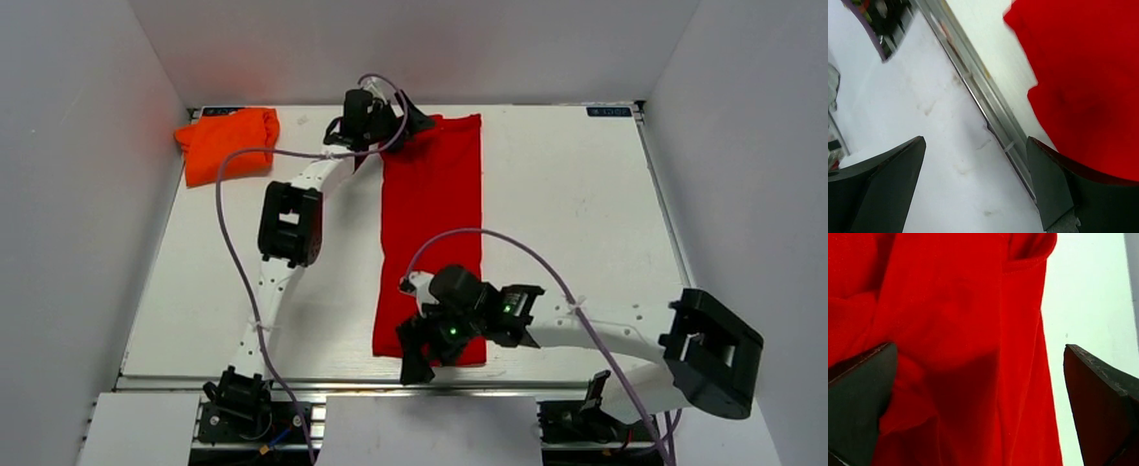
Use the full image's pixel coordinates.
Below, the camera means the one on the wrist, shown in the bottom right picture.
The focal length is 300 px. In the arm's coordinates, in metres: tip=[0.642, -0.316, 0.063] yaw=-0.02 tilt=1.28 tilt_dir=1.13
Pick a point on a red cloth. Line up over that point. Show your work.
Red cloth: pixel (956, 306)
Where the gripper would land: (956, 351)
Gap right in the image ≈ -0.002 m
Gap up in the image ≈ 0.024 m
Image right, in the arm's axes = (cos(yaw), sin(yaw)) = (cos(-0.02), sin(-0.02)) = (1.000, -0.020)
Image up, in the arm's axes = (-sin(yaw), cos(yaw)) = (0.020, 1.000)
Move = gap right × image right + gap up × image up = -0.002 × (1.000, -0.020) + 0.024 × (0.020, 1.000) = (-0.002, 0.024) m
New position = tip + move = (0.642, -0.316) + (-0.002, 0.024) = (0.640, -0.292) m
Length of the move = √((-0.002)² + 0.024²) = 0.024 m
Already lined up (within 0.02 m)? 0.024 ≥ 0.02, so no
